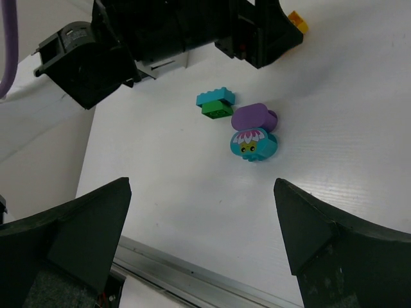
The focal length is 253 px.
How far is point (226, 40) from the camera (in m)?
0.302
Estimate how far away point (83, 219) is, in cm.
9.6
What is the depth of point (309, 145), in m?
0.338
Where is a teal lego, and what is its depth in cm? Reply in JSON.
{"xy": [215, 97], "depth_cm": 42.8}
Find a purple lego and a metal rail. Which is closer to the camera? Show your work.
Purple lego: pixel (252, 117), depth ≈ 37.0 cm
Metal rail: pixel (193, 276), depth ≈ 42.2 cm
Compare the depths: 37.0 < 42.2
Closer to the camera: purple lego
